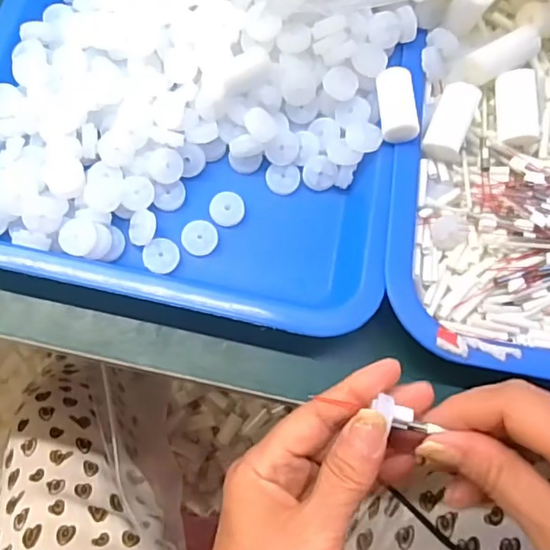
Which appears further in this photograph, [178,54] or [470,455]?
[178,54]

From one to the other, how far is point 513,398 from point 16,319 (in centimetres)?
25.3

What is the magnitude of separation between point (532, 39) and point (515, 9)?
0.029 metres

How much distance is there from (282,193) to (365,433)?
16.1 cm

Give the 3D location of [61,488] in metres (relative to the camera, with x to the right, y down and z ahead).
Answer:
(-0.200, 0.199, 0.502)

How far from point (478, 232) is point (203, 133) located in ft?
0.566

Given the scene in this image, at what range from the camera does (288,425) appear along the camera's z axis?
9.96 inches

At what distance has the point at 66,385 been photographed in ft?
2.014

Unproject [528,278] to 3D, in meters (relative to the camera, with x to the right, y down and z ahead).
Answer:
(0.140, 0.001, 0.328)

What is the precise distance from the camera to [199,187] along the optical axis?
33.9 centimetres

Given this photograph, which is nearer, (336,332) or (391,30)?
(336,332)

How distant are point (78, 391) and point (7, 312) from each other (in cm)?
33.6

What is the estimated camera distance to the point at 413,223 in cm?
31.7

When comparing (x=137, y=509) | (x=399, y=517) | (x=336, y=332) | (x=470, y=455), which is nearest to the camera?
(x=470, y=455)

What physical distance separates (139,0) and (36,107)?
3.87 inches

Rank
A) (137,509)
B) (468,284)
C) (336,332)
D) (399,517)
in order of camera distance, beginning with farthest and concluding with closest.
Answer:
(137,509) → (399,517) → (468,284) → (336,332)

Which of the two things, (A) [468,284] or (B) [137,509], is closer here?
(A) [468,284]

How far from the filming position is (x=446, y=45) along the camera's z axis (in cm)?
34.8

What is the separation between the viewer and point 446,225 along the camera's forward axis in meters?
0.330

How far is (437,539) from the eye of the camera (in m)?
0.443

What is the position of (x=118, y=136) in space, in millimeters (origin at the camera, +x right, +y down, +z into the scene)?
(-93, -82, 316)

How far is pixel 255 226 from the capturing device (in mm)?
338

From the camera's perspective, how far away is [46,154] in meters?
0.306
